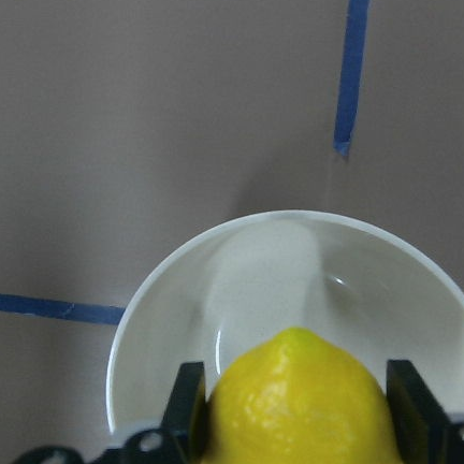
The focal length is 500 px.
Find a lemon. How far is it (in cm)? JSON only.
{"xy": [296, 401], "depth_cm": 13.7}
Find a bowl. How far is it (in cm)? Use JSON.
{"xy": [261, 274], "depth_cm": 25.0}
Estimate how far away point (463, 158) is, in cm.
24.4
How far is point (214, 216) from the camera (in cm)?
26.1
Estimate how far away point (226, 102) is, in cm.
25.6
